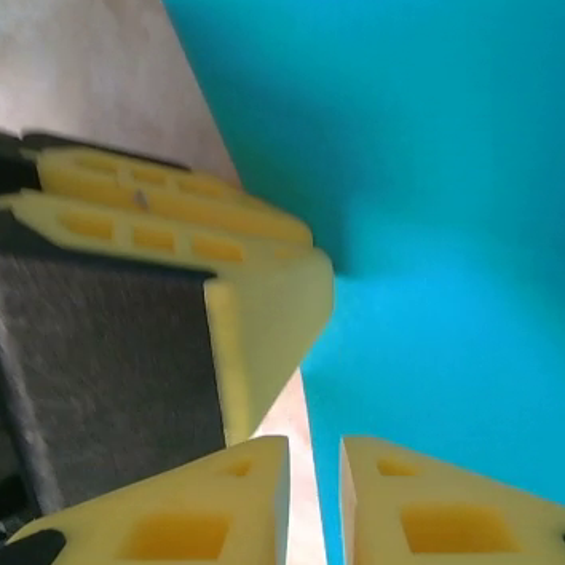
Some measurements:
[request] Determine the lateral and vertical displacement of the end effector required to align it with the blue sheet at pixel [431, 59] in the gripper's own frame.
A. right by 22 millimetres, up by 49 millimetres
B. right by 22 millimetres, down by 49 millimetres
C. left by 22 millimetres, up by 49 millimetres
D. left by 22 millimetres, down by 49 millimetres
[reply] A
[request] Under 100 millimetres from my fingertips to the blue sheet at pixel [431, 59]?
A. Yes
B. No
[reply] A
